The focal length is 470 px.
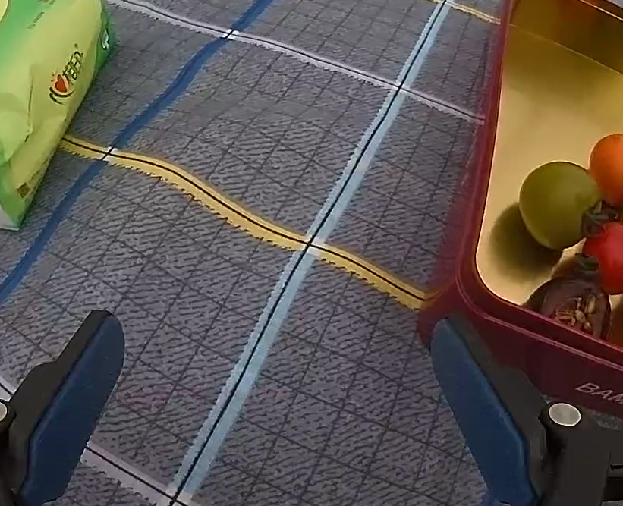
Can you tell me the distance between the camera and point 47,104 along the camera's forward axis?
0.564ft

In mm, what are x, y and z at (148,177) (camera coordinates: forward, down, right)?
(189, -32, -70)

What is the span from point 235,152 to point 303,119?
1.53 inches

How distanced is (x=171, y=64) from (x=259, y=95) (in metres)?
0.056

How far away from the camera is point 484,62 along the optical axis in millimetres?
251

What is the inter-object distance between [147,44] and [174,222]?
5.05 inches

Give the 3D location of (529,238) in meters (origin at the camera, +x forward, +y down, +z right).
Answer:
(0.193, -0.004, 0.098)

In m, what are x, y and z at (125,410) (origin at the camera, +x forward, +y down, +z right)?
(0.146, 0.056, -0.063)

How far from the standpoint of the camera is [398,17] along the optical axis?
0.265 metres

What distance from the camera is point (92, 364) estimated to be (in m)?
0.089

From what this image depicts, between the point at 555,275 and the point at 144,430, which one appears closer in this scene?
the point at 144,430

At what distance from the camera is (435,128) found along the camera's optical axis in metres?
0.220

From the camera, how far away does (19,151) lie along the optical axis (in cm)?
16.3

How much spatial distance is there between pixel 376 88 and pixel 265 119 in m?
0.064

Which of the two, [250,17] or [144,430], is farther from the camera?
[250,17]

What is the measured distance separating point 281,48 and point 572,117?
0.575 ft

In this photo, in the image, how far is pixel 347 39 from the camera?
0.819 ft

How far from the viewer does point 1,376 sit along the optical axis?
0.140 meters

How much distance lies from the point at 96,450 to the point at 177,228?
9.2 cm

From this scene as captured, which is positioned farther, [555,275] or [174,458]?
[555,275]

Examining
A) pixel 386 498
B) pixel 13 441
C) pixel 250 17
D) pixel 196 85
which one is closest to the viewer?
pixel 13 441

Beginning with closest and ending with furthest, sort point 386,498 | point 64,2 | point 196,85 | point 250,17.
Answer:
point 386,498
point 64,2
point 196,85
point 250,17

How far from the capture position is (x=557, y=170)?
0.171 m
